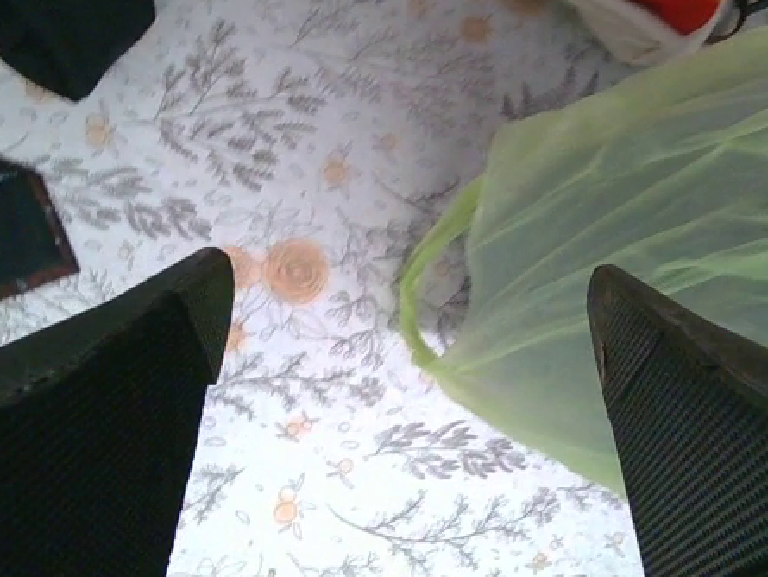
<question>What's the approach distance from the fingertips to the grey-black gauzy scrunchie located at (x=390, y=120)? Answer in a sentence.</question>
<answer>This photo doesn't show any grey-black gauzy scrunchie.</answer>
<question>From the jaws, how far left or right is the bag located at (x=673, y=209)? Tell me briefly.</question>
<answer>About 8.7 cm right, I think.</answer>
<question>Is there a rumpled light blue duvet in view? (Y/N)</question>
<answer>N.</answer>
